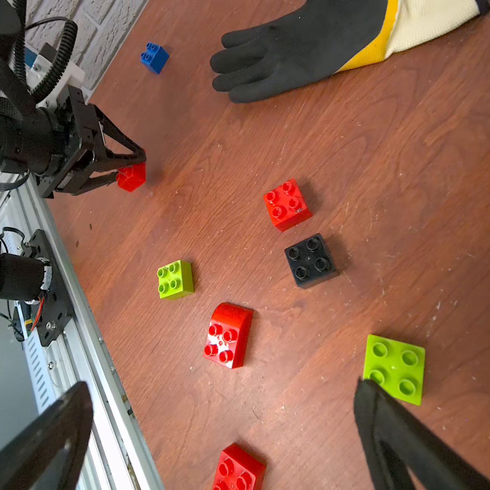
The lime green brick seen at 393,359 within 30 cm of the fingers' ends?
yep
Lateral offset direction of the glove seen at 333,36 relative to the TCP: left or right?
right
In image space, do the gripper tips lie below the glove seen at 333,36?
yep
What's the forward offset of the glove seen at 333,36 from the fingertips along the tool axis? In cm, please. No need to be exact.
24 cm
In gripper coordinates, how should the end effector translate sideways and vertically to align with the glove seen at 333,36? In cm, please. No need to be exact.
right by 10 cm / up by 13 cm
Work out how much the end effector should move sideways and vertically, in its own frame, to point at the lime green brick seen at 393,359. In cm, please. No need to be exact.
right by 10 cm / down by 5 cm
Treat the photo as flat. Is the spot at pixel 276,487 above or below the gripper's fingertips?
below
